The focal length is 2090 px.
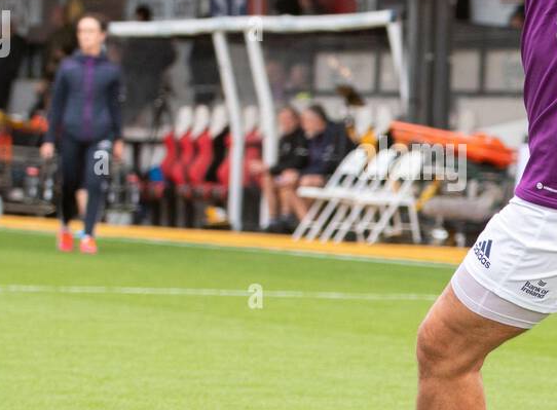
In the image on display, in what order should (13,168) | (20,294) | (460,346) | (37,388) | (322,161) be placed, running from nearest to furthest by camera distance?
1. (460,346)
2. (37,388)
3. (20,294)
4. (322,161)
5. (13,168)

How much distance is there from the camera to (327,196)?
73.1 feet

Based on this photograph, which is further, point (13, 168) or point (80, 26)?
point (13, 168)

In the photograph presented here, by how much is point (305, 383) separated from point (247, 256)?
1034 cm

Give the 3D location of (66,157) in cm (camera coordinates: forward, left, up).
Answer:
(1954, 196, 44)

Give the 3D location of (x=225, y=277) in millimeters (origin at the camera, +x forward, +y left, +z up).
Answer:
(17138, 430, -595)

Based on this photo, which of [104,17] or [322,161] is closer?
[322,161]

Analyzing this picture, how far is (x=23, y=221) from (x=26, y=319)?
13.5 metres

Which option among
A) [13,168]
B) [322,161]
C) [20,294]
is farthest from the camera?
[13,168]

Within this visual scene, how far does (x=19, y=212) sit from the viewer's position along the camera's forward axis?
2708 cm

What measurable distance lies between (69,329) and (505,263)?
23.6ft

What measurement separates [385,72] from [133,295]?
369 inches

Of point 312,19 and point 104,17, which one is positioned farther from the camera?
point 104,17

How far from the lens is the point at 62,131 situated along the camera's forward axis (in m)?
19.7

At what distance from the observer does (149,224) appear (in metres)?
26.0

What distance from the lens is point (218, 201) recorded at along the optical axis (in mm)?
25033

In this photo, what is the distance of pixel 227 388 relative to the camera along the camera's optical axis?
31.6 ft

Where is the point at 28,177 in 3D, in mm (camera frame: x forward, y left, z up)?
(27007, 3188, 354)

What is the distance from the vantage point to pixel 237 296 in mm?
15180

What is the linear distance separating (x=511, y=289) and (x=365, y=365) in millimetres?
5371

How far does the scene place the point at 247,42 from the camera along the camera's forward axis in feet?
79.6

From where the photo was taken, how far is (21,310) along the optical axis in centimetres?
1342

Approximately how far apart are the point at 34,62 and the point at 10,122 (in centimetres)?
552
